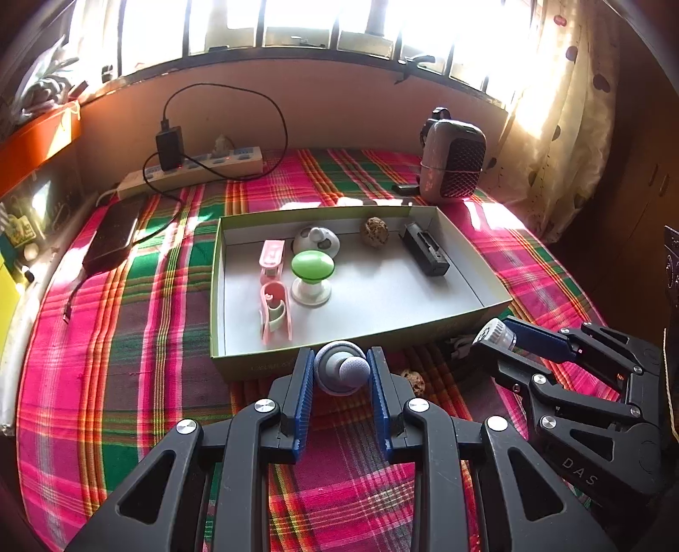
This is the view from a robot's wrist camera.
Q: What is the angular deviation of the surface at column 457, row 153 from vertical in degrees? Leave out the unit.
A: 10
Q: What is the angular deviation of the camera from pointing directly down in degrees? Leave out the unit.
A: 45
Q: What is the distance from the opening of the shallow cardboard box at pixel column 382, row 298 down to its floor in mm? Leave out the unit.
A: 34
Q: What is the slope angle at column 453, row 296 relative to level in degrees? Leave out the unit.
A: 1
